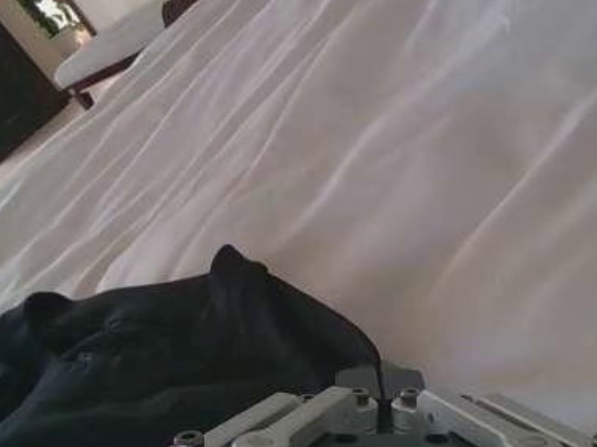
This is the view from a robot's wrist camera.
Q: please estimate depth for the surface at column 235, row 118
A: 53.6 centimetres, roughly.
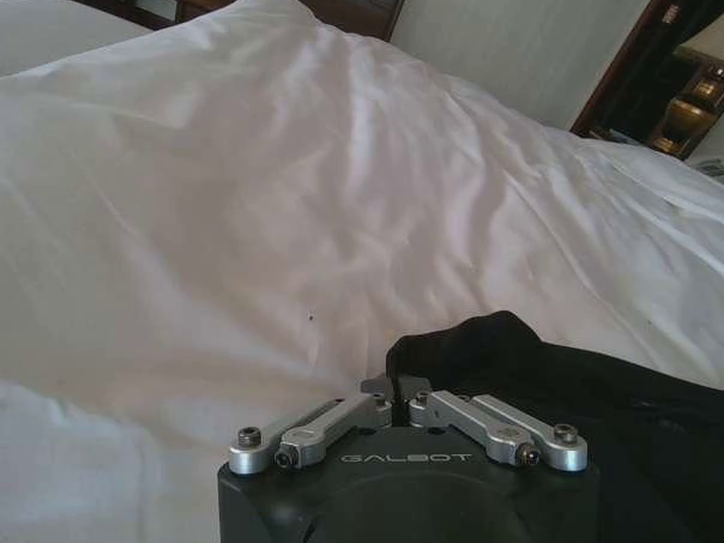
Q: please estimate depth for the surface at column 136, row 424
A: 14.9 centimetres, roughly.
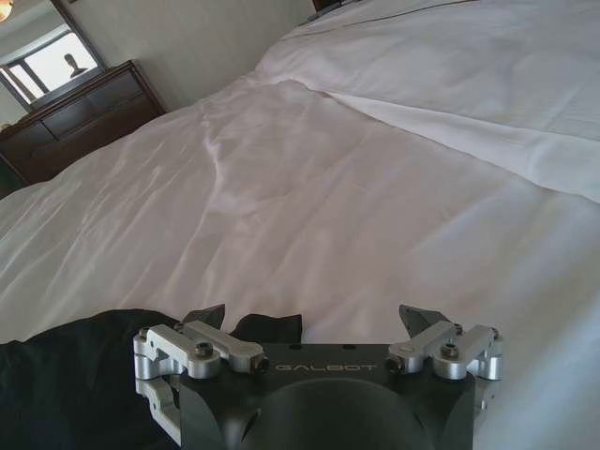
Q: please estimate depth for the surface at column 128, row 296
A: 39.2 centimetres, roughly.
